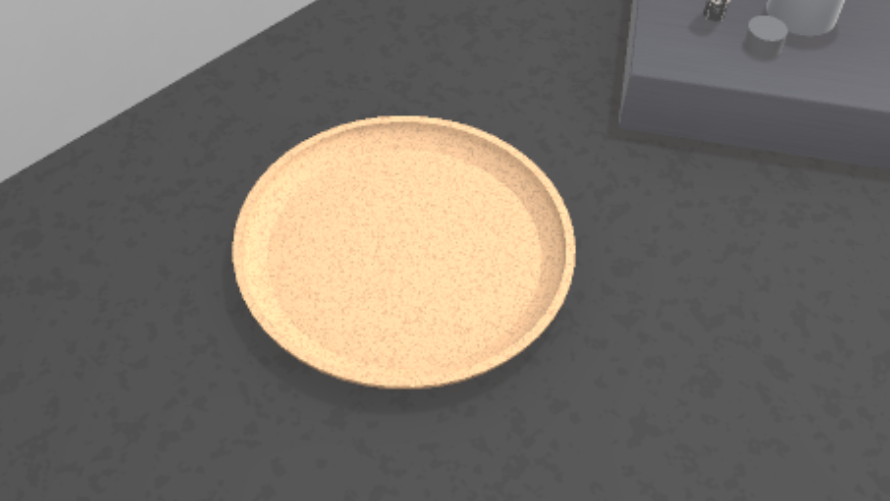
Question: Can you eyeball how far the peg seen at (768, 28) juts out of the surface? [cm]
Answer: 1.0 cm

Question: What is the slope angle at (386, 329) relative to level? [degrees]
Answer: 0°

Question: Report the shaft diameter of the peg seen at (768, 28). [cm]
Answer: 1.7 cm

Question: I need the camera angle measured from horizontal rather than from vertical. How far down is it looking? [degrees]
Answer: 52°

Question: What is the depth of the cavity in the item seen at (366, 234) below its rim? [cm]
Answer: 0.8 cm

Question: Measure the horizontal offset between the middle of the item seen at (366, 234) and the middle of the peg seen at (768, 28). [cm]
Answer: 18.3 cm

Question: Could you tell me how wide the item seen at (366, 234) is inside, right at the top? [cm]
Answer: 13.0 cm

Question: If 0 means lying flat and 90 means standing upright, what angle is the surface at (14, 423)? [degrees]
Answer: 0°

